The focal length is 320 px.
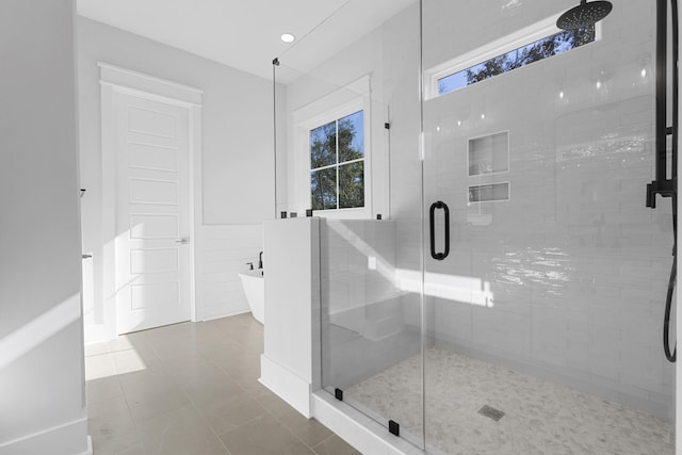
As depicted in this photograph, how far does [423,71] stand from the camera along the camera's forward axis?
2.40 meters

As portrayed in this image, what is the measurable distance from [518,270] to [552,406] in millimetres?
781

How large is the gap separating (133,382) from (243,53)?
334cm

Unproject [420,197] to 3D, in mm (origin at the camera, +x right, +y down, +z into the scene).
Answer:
(586, -220, 2377)

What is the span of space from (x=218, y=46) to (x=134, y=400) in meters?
3.36

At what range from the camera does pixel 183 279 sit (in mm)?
3600

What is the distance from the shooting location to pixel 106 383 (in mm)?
2229

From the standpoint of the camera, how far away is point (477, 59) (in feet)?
7.39

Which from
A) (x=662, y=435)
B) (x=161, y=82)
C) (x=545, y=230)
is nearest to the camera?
(x=662, y=435)

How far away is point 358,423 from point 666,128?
2.01 m

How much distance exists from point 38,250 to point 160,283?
7.00ft

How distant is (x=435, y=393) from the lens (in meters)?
1.89

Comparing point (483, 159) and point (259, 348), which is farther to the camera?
point (259, 348)

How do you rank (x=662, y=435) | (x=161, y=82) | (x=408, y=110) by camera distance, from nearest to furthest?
(x=662, y=435) < (x=408, y=110) < (x=161, y=82)

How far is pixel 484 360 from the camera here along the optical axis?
2.17 m

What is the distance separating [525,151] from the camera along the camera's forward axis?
206 cm

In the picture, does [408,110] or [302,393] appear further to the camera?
[408,110]

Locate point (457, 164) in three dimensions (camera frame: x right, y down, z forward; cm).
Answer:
(85, -46, 234)

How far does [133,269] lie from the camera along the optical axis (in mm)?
3264

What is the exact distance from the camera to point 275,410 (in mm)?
1897

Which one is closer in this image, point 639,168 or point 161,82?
point 639,168

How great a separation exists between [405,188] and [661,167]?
141 centimetres

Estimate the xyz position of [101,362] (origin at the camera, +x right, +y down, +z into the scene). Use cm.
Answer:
(-190, 107, 256)
